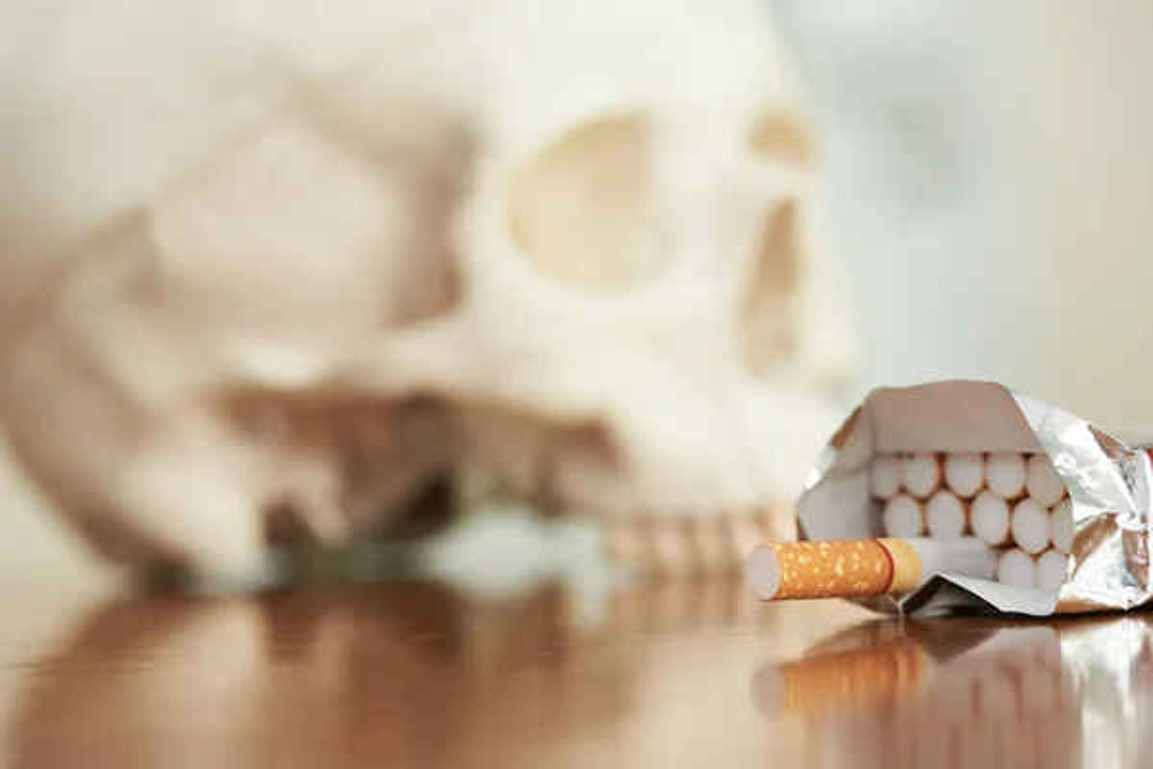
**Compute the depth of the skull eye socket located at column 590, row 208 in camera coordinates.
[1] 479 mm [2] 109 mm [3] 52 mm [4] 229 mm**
1

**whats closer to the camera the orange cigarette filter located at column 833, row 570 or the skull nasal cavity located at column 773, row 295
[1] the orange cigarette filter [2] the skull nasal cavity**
1

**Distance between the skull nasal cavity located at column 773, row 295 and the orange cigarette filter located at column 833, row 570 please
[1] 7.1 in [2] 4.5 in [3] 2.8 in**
1

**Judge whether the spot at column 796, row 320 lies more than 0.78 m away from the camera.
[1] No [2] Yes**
1

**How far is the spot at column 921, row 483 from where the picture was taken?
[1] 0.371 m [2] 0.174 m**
1

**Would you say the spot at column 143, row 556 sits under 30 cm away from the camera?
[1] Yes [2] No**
2

